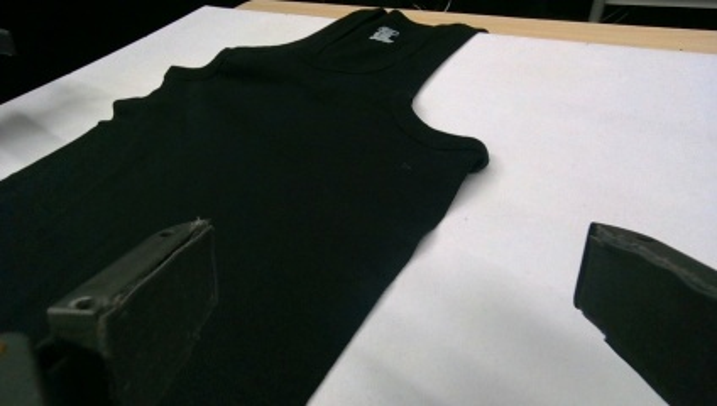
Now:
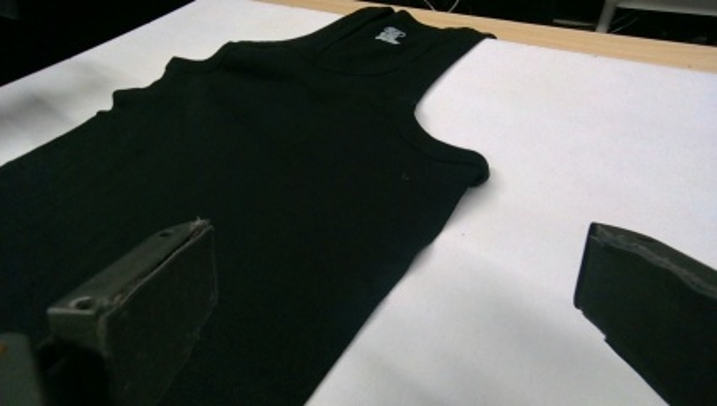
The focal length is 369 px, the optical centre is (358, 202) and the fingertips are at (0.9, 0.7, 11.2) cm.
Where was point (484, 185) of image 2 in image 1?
[484, 170]
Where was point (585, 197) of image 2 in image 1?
[585, 177]
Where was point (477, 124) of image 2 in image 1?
[474, 112]
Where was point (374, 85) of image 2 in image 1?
[371, 82]
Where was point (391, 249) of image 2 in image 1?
[395, 236]
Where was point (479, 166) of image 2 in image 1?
[478, 151]
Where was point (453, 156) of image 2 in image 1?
[451, 143]
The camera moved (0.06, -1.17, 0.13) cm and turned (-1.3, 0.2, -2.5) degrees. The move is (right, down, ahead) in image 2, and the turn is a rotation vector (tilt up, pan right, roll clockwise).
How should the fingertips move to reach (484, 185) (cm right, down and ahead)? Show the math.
Same point in image 1: (484, 170)
Lens distortion: small
With the camera's turn undone = (484, 170) rotated by (1.3, -0.2, 2.5) degrees = (484, 167)
Parallax in y = 167 − 185 = -18 px
Pixels from centre = 167 − 202 = -35 px
Depth = (focal length × move down − pixels from centre × move ahead) ÷ parallax = (369 × (-1.17) − (-35) × 0.13) ÷ (-18) = (-431.73 − (-4.55)) ÷ (-18) = -427.18 ÷ (-18) = 23.7 cm
Right of the camera = (x − centre x) × depth ÷ focal length = (484 − 358) × 23.7 ÷ 369 = 8.1 cm
Down from the camera = (y − centre y) × depth ÷ focal length = (185 − 202) × 23.7 ÷ 369 = -1.1 cm
From the fingertips = (right, down, depth) − fingertips = (8.1, -1.1, 23.7) − (0.9, 0.7, 11.2) = (7.2, -1.8, 12.5) cm
Between the fingers? no
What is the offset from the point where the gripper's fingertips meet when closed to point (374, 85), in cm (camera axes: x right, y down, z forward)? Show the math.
Same point in image 1: (371, 82)
Lens distortion: small
With the camera's turn undone = (371, 82) rotated by (1.3, -0.2, 2.5) degrees = (375, 73)
Parallax in y = 73 − 85 = -12 px
Pixels from centre = 73 − 202 = -129 px
Depth = (focal length × move down − pixels from centre × move ahead) ÷ parallax = (369 × (-1.17) − (-129) × 0.13) ÷ (-12) = (-431.73 − (-16.77)) ÷ (-12) = -414.96 ÷ (-12) = 34.6 cm
Right of the camera ≈ 1.6 cm
Down from the camera ≈ -11.1 cm
From the fingertips = (right, down, depth) − fingertips = (1.6, -11.1, 34.6) − (0.9, 0.7, 11.2) = (0.7, -11.8, 23.4) cm
Between the fingers? no
